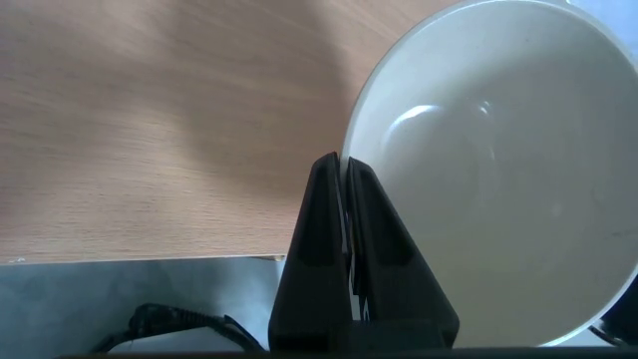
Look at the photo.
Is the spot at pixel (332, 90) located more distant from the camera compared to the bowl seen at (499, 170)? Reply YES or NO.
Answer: YES
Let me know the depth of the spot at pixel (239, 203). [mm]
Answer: 171
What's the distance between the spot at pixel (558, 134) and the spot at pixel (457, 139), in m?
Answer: 0.052
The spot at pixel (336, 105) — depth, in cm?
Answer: 23.1
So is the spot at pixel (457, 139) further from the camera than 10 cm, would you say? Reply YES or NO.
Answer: YES
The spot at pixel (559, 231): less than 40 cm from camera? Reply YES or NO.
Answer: YES
